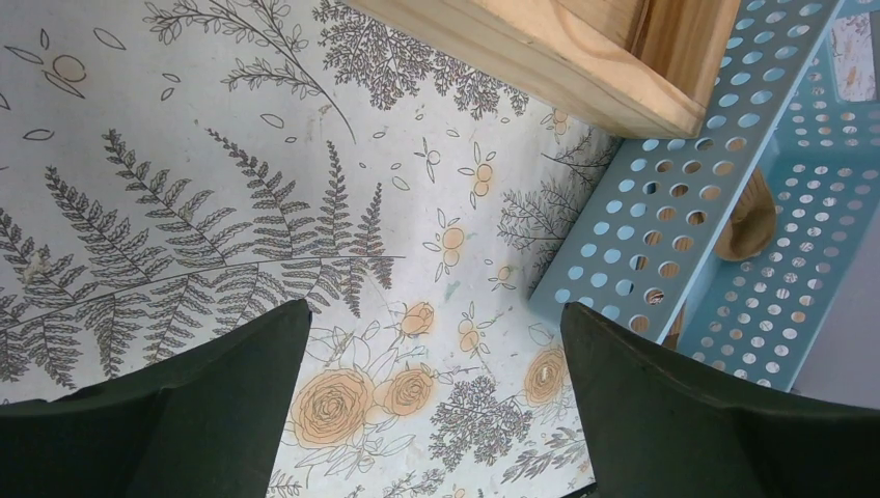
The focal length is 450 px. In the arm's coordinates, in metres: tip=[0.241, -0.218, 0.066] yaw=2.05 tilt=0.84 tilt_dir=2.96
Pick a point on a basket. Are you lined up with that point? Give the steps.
Basket: at (664, 228)
Where the gripper would land, going straight down: (358, 267)
Error right in the image ≈ 0.138 m
Error up in the image ≈ 0.014 m
Image right, in the arm's axes = (cos(yaw), sin(yaw)) = (cos(2.05), sin(2.05)) = (-0.461, 0.887)
Image up, in the arm's axes = (-sin(yaw), cos(yaw)) = (-0.887, -0.461)
Move = error right · image right + error up · image up = 0.138 · (-0.461, 0.887) + 0.014 · (-0.887, -0.461) = (-0.076, 0.116) m
Goal = tip + move = (0.241, -0.218) + (-0.076, 0.116) = (0.165, -0.102) m
Distance to move = √((-0.076)² + 0.116²) = 0.139 m
Lined up (within 0.02 m)? 0.139 ≥ 0.02, so no
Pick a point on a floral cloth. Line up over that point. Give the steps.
Floral cloth: at (436, 405)
Where the gripper would land, going straight down: (358, 267)
Error right in the image ≈ 0.043 m
Error up in the image ≈ -0.084 m
Image right, in the arm's axes = (cos(yaw), sin(yaw)) = (cos(2.05), sin(2.05)) = (-0.461, 0.887)
Image up, in the arm's axes = (-sin(yaw), cos(yaw)) = (-0.887, -0.461)
Move = error right · image right + error up · image up = 0.043 · (-0.461, 0.887) + (-0.084) · (-0.887, -0.461) = (0.055, 0.077) m
Goal = tip + move = (0.241, -0.218) + (0.055, 0.077) = (0.296, -0.141) m
Distance to move = √(0.055² + 0.077²) = 0.095 m
Lined up already (within 0.02 m)? 0.095 ≥ 0.02, so no
